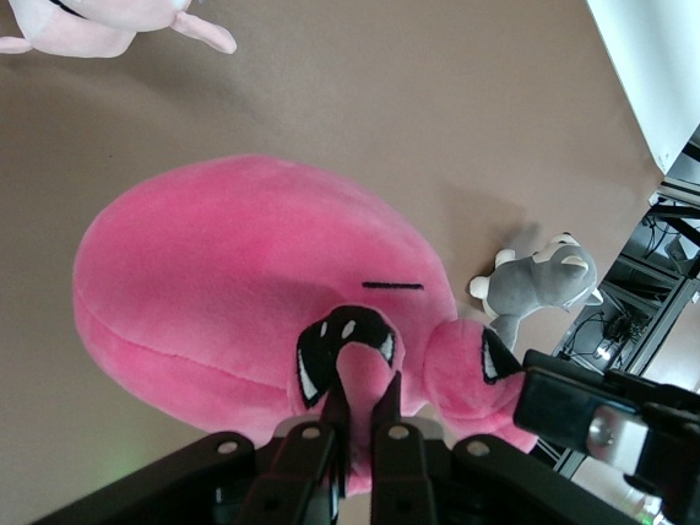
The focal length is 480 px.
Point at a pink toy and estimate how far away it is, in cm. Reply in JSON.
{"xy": [240, 282], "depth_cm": 17.3}
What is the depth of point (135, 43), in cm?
42.3
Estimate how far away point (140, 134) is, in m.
0.452
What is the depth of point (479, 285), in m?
0.825
